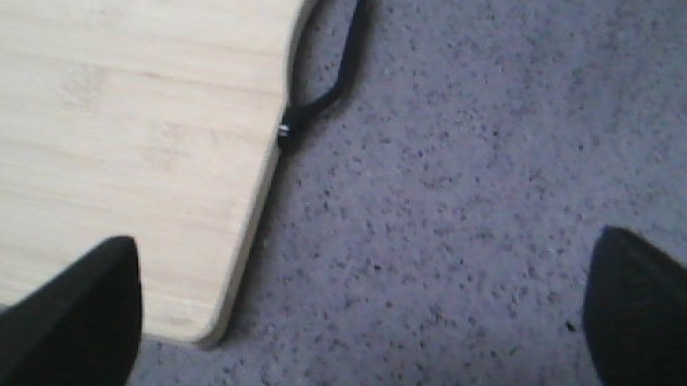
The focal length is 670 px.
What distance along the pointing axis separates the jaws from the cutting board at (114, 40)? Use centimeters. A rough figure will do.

18

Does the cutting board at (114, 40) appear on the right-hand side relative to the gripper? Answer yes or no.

No.

